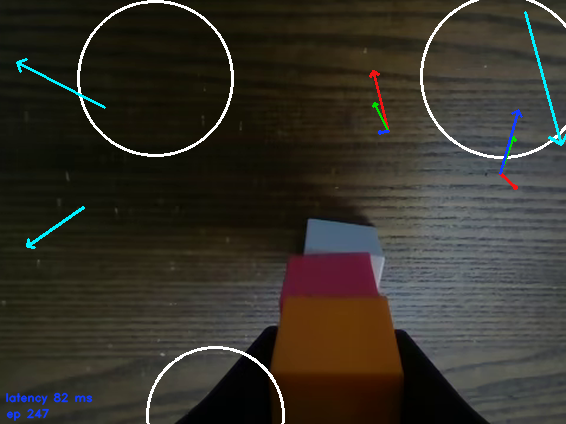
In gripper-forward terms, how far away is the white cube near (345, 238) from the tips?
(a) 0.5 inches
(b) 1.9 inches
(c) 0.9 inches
b
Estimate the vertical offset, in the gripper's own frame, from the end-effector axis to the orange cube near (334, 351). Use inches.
Up by 0.6 inches.
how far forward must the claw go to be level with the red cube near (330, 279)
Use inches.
0.7 inches.
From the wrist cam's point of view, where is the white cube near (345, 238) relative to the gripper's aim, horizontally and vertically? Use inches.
Right by 0.1 inches; up by 0.2 inches.
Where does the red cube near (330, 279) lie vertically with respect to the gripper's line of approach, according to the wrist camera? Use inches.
Up by 0.4 inches.
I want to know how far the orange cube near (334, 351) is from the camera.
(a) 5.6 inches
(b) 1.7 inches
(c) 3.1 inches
c
